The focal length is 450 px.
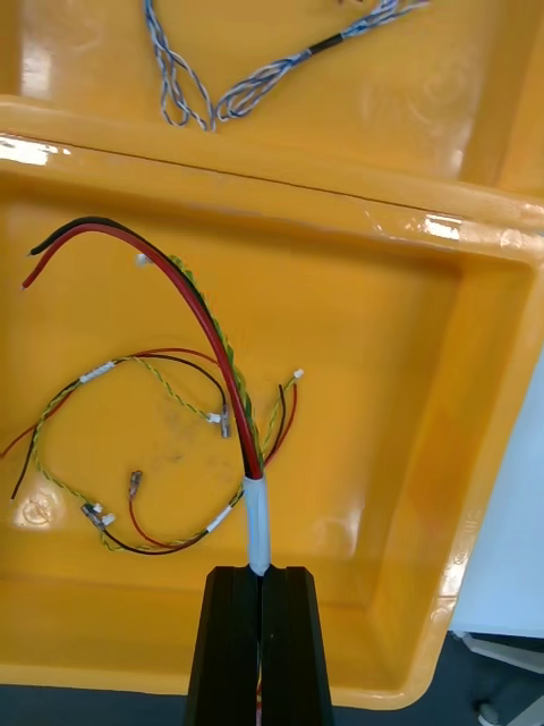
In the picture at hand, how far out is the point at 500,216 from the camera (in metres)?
0.21

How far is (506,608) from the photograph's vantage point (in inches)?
14.21

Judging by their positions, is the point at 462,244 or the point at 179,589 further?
the point at 179,589

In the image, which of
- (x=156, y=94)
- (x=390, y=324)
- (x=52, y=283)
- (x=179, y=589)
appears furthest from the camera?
(x=179, y=589)

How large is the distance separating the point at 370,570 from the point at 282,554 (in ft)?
0.23

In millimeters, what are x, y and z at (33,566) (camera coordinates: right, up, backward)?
(-165, -147, -319)

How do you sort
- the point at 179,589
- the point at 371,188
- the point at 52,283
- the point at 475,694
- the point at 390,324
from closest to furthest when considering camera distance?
the point at 371,188 < the point at 52,283 < the point at 390,324 < the point at 179,589 < the point at 475,694

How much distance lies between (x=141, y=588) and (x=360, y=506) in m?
0.17

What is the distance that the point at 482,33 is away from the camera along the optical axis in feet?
0.81

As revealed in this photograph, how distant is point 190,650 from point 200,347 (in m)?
0.20

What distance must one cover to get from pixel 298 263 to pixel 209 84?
0.11 m

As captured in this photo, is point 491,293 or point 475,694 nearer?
point 491,293

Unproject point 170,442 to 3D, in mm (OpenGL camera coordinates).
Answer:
(-61, -54, -299)

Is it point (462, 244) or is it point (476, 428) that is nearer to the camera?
point (462, 244)

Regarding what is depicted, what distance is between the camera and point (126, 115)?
0.24 meters

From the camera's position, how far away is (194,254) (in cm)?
26.7

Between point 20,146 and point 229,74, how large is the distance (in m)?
0.12

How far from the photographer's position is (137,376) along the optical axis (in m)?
0.28

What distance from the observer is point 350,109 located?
25.2 cm

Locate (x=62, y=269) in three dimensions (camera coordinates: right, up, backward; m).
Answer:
(-0.119, 0.055, -0.265)

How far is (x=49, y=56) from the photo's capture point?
0.24 meters

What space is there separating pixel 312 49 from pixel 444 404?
0.725ft

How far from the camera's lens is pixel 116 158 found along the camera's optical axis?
193 millimetres
